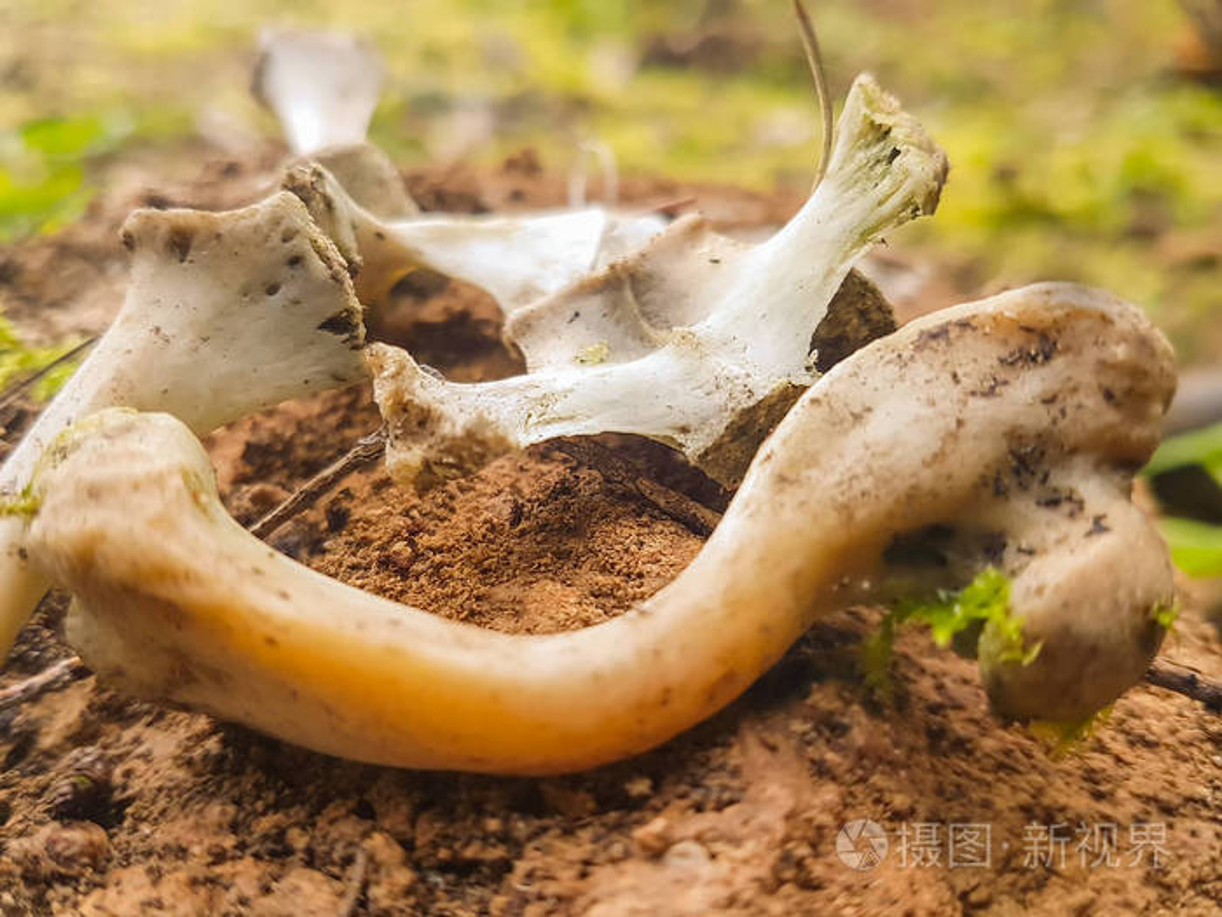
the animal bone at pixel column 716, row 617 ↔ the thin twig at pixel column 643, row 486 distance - 3.2 cm.
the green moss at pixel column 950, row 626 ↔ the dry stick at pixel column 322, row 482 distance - 6.6 cm.
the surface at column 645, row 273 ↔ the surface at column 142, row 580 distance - 6.9 cm.
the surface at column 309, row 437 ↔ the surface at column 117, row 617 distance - 5.2 cm.
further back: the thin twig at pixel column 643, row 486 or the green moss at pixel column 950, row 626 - The thin twig.
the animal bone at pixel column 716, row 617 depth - 12.6 cm.
